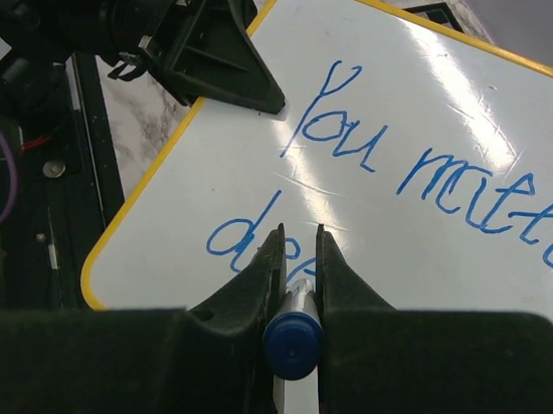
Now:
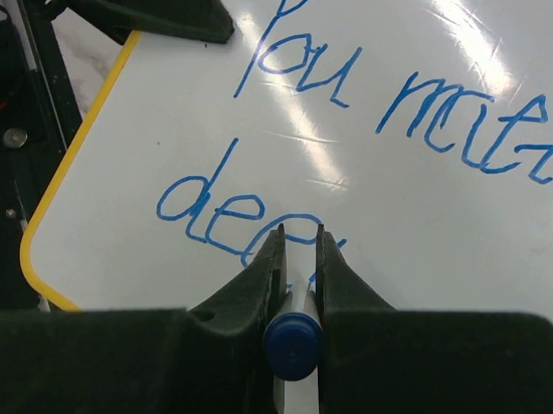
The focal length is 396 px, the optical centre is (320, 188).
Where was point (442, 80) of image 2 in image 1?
[451, 156]
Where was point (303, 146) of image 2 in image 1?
[334, 200]
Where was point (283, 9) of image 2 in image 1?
[325, 90]
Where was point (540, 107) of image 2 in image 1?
[529, 182]
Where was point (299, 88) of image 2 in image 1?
[334, 154]
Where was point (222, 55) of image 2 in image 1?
[273, 123]
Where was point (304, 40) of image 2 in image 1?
[340, 116]
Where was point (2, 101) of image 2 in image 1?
[46, 135]
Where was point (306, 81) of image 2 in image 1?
[340, 149]
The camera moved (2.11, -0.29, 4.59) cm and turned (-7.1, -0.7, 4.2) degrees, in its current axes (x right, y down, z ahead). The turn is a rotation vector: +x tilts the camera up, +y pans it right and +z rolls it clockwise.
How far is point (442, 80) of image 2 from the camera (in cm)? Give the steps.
Match in image 1: (451, 156)
Lens distortion: small
Without the rotation = (451, 156) rotated by (7.1, 0.7, -4.2) degrees = (454, 96)
Shift in y = 96 - 80 = 16 px
Pixels from centre = 96 - 188 = -92 px
Depth = (focal length * move down - pixels from centre * move ahead) / shift = (396 * (-0.29) - (-92) * 4.59) / 16 = (-114.84 - (-422.28)) / 16 = 307.44 / 16 = 19.2 cm
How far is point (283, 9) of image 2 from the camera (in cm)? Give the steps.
Match in image 1: (325, 90)
Lens distortion: small
Without the rotation = (325, 90) rotated by (7.1, 0.7, -4.2) degrees = (321, 36)
Shift in x = 321 - 283 = 38 px
Pixels from centre = 321 - 320 = 1 px
Depth = (focal length * move right - pixels from centre * move ahead) / shift = (396 * 2.11 - 1 * 4.59) / 38 = (835.56 - 4.59) / 38 = 830.97 / 38 = 21.9 cm
